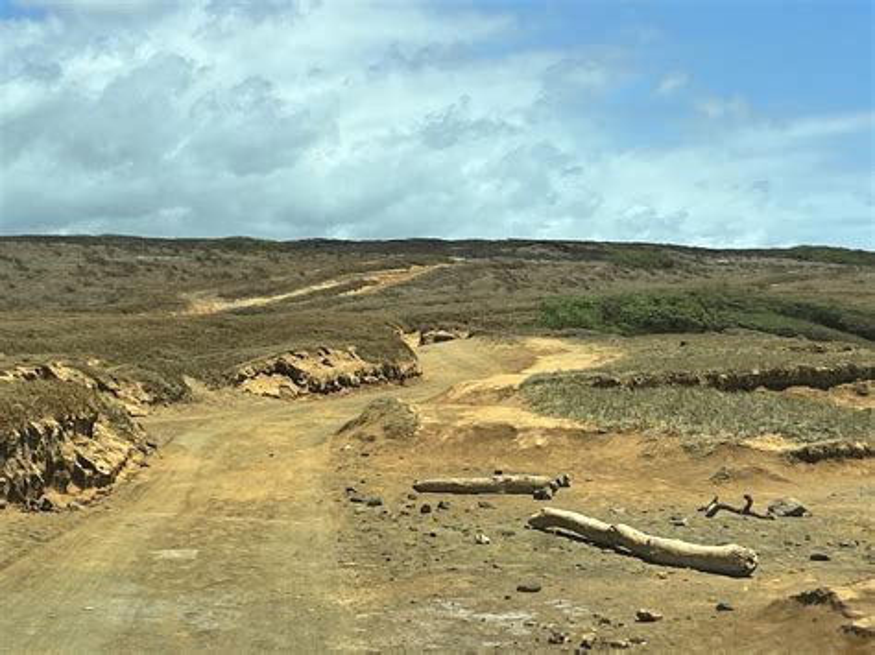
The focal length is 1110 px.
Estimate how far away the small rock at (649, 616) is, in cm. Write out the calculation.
Edge pixels: (635, 615), (662, 615)
True span ≈ 24.5 cm
Span in the image = 662 - 635 = 27 px
Depth = focal length * true span / span in the image = 1110 * 24.5 / 27 = 1007.2 cm
